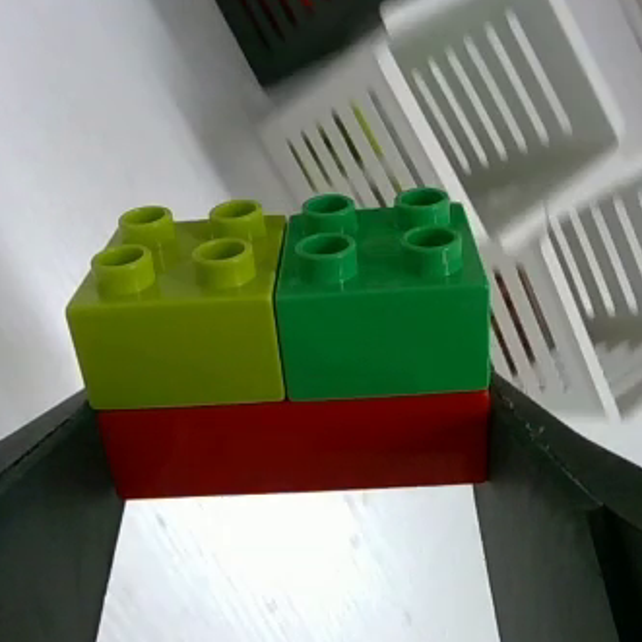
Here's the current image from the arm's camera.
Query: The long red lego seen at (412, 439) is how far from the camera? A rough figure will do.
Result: ~12 cm
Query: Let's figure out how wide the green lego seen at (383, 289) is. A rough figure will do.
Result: ~3 cm
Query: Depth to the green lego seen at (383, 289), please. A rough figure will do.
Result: ~11 cm
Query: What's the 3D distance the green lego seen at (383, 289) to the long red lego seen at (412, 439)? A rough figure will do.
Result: ~3 cm
